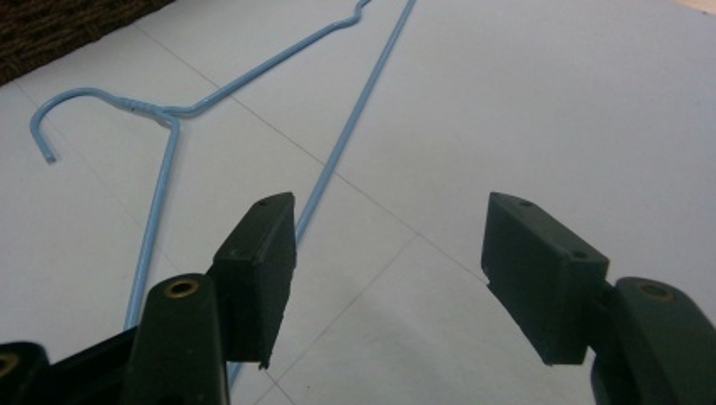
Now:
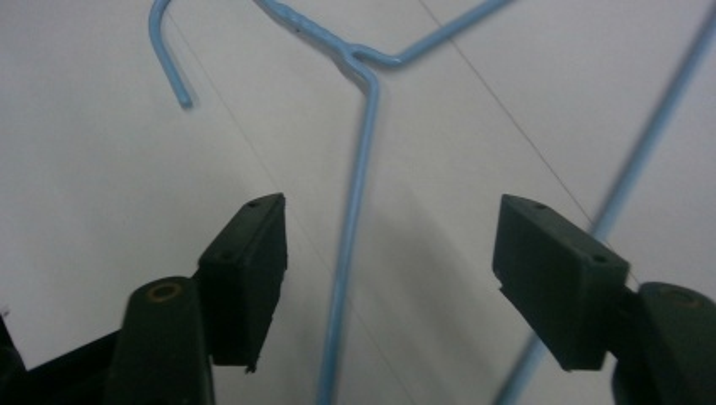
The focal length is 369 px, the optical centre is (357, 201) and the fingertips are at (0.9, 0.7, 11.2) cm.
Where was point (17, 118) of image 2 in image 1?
out of view
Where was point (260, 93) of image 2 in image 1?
[104, 145]
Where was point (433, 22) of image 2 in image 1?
[215, 87]
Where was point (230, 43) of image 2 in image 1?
[86, 123]
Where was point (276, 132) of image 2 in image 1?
[112, 163]
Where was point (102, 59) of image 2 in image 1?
out of view
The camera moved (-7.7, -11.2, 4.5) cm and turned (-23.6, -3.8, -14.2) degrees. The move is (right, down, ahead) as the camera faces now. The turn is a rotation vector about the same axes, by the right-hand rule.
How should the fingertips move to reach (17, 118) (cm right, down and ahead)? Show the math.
Match in image 1: out of view, so can't triangulate
Estimated depth ≈ 14.4 cm
Right of the camera = (x − centre x) × depth ÷ focal length = (17 − 357) × 14.4 ÷ 369 = -13.3 cm
Down from the camera = (y − centre y) × depth ÷ focal length = (118 − 201) × 14.4 ÷ 369 = -3.2 cm
From the fingertips = (right, down, depth) − fingertips = (-13.3, -3.2, 14.4) − (0.9, 0.7, 11.2) = (-14.2, -3.9, 3.2) cm
Between the fingers? no
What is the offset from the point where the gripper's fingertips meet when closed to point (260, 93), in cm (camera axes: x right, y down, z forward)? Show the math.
Match in image 1: (104, 145)
Lens distortion: small
Without the rotation = (104, 145) rotated by (23.6, 3.8, 14.2) degrees = (136, -96)
Shift in y = -96 − 93 = -189 px
Pixels from centre = -96 − 201 = -297 px
Depth = (focal length × move down − pixels from centre × move ahead) ÷ shift = (369 × (-11.2) − (-297) × 4.5) ÷ (-189) = (-4132.8 − (-1336.5)) ÷ (-189) = -2796.3 ÷ (-189) = 14.8 cm
Right of the camera = (x − centre x) × depth ÷ focal length = (260 − 357) × 14.8 ÷ 369 = -3.9 cm
Down from the camera = (y − centre y) × depth ÷ focal length = (93 − 201) × 14.8 ÷ 369 = -4.3 cm
From the fingertips = (right, down, depth) − fingertips = (-3.9, -4.3, 14.8) − (0.9, 0.7, 11.2) = (-4.8, -5.0, 3.6) cm
Between the fingers? no
